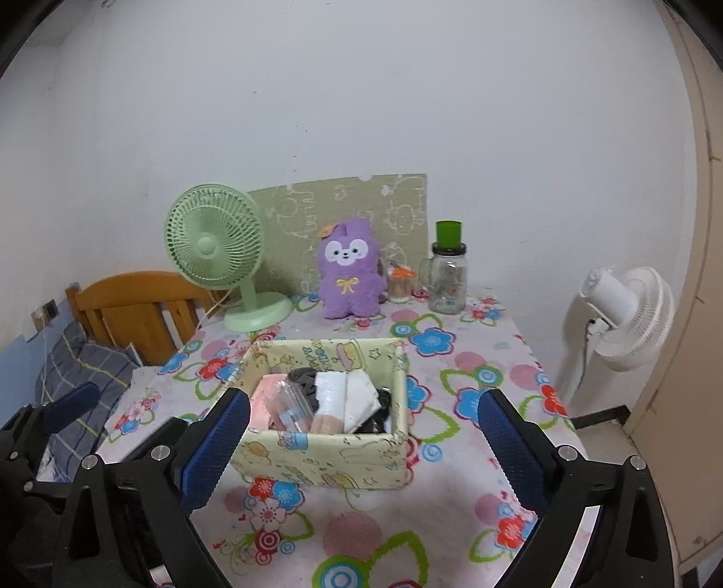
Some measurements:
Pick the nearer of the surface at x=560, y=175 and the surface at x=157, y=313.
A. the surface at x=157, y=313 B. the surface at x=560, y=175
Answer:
B
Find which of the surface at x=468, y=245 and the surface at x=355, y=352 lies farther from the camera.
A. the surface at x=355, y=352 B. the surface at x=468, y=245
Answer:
B
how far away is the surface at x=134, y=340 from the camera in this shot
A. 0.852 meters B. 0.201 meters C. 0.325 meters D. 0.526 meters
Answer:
A
